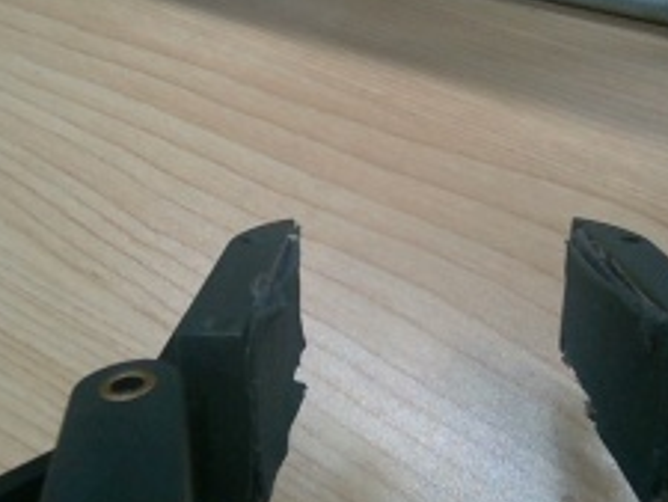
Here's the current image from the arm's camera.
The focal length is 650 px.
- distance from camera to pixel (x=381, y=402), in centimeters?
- 13.1 centimeters
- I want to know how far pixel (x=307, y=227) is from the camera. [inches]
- 6.4 inches
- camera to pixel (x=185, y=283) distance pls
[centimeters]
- 16.1 centimeters
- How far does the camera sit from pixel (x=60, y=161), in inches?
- 7.9 inches
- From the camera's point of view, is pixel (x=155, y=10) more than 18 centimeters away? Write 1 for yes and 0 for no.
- 1
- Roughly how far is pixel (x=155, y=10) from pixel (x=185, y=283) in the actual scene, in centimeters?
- 13.1 centimeters
